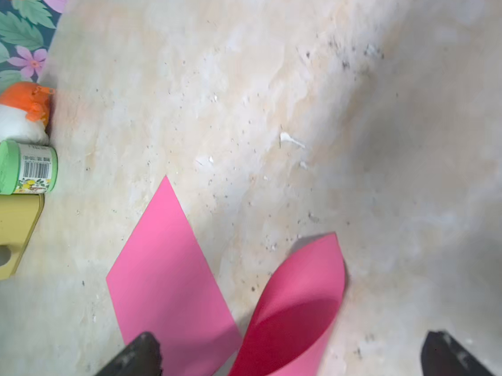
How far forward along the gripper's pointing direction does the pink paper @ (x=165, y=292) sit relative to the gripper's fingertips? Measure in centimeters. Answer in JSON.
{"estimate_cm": 12}

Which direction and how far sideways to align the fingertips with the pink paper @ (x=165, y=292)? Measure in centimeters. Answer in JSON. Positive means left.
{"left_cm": 10}

